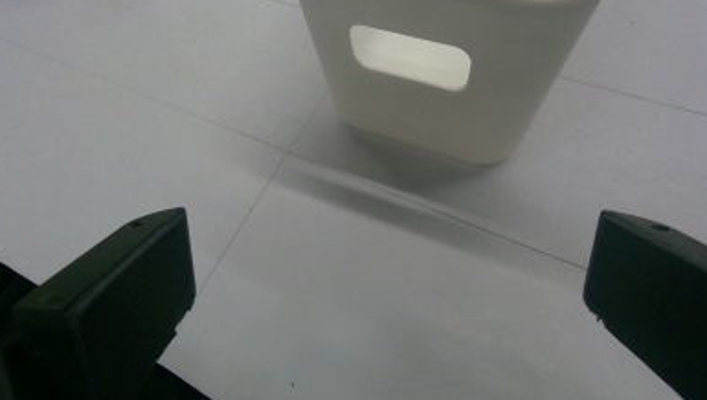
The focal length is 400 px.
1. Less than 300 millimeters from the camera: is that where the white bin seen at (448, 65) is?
yes
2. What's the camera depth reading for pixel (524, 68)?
Approximately 120 millimeters.
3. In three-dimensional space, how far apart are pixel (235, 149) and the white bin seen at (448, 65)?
It comes to 121 millimeters.
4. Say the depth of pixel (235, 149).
The depth is 205 millimeters.
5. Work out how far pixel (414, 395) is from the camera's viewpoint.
Somewhere near 150 millimeters.
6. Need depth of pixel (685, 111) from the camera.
It's 191 millimeters away.
